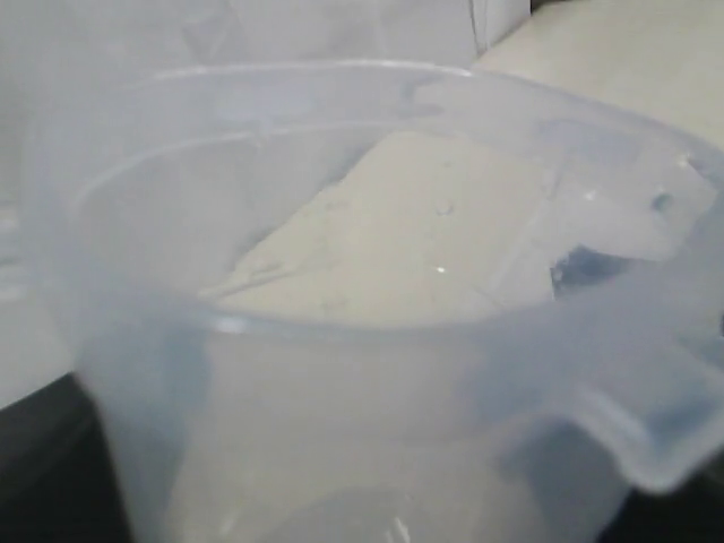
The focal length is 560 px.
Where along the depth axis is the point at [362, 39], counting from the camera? 588 millimetres.
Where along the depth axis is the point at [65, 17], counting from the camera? 355 millimetres.
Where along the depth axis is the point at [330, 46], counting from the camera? 553 millimetres.
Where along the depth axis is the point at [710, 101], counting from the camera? 448 millimetres.
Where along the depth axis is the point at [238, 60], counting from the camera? 466 millimetres.
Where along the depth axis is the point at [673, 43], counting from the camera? 576 millimetres.
